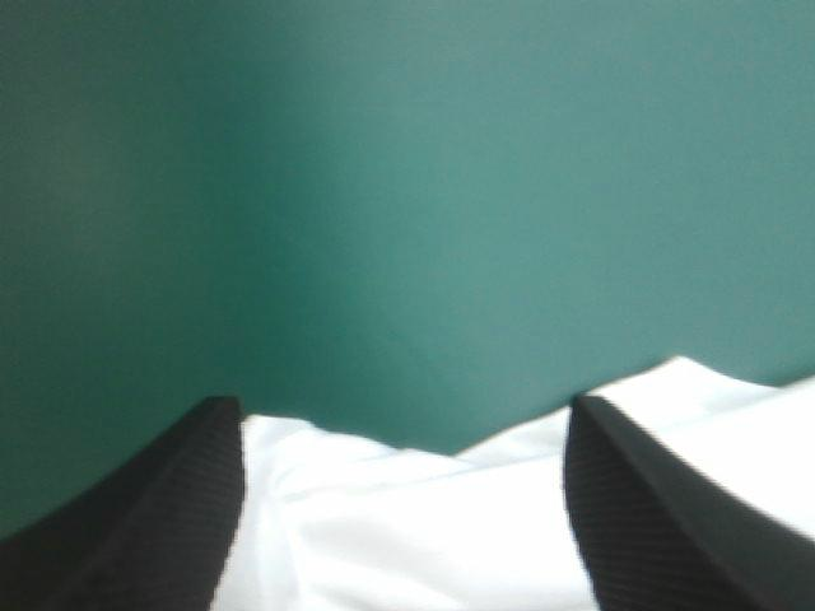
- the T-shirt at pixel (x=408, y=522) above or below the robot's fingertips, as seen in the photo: Below.
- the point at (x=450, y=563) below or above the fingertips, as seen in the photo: Below.
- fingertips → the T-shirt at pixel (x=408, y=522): 13.8 cm.
